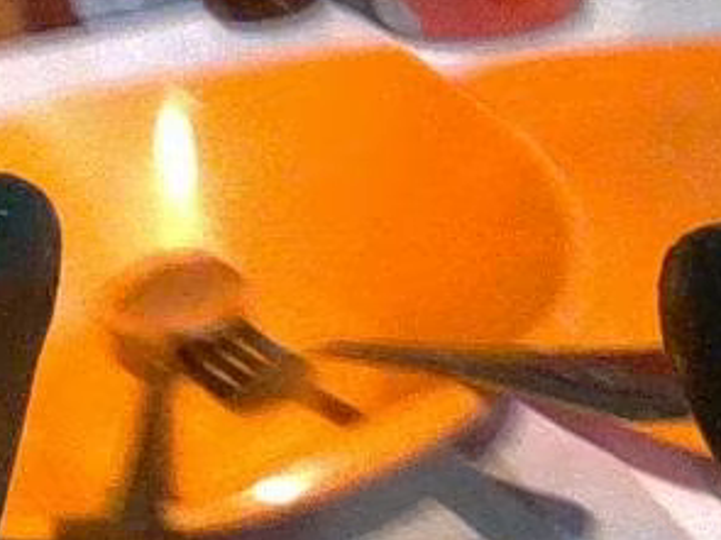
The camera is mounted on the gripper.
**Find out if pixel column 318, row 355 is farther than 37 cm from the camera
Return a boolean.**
false

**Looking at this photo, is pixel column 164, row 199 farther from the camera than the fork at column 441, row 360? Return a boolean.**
true

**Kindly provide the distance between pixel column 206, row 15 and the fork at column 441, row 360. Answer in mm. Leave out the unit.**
363

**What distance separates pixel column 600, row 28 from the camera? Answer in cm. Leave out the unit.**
44.4

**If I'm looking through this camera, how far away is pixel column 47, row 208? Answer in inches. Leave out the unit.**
3.8

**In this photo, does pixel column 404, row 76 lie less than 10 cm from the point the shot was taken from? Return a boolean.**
false

